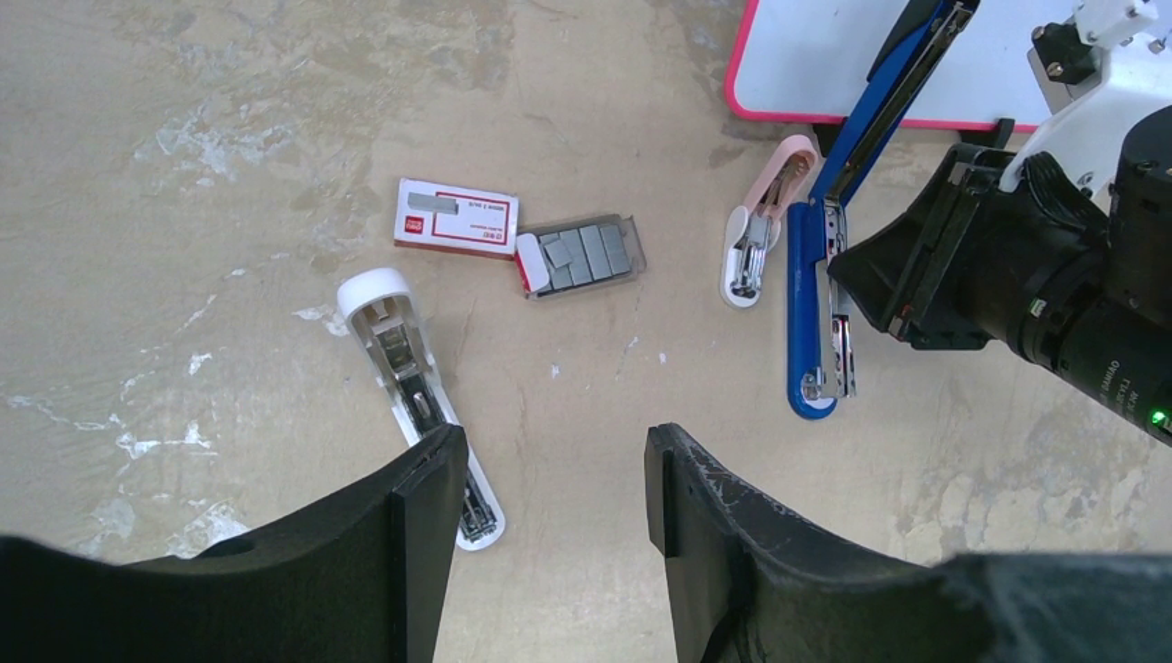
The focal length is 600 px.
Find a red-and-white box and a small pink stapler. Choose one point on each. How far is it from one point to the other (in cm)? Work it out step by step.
Red-and-white box: pixel (454, 220), depth ≈ 34.0 cm
Small pink stapler: pixel (755, 220), depth ≈ 39.3 cm
Offset across the image ≈ 18.7 cm
Depth offset = 39.3 - 34.0 = 5.3 cm
Distance = √(offset across the image² + depth offset²) = √(18.7² + 5.3²) = 19.4 cm
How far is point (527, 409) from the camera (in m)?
0.354
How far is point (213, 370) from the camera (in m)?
0.309
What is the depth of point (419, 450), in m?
0.119
